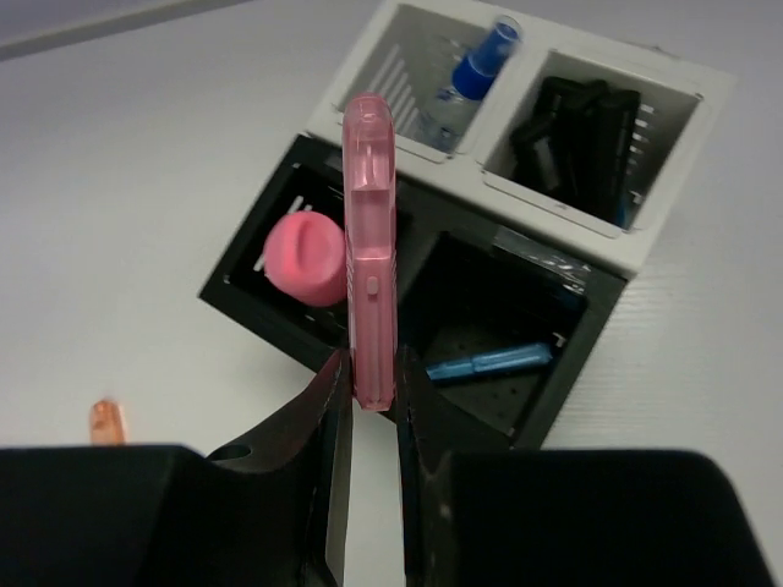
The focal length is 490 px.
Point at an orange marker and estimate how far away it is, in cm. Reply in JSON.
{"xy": [107, 422], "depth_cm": 39.3}
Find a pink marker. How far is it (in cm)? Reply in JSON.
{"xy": [368, 125], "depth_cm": 12.0}
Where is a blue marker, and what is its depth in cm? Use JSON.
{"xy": [531, 355], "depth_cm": 30.1}
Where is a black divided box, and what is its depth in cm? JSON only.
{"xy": [504, 274], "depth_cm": 24.9}
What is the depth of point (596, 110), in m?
0.238
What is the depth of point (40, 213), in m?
0.475
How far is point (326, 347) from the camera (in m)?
0.235
